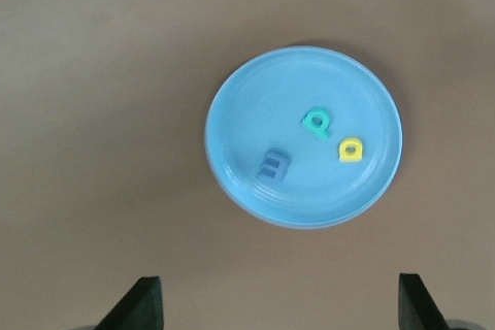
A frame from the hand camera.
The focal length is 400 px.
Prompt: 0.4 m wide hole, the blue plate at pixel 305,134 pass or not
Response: yes

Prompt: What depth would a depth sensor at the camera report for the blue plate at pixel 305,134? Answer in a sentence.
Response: Relative to the camera, the blue plate at pixel 305,134 sits at a depth of 0.419 m.

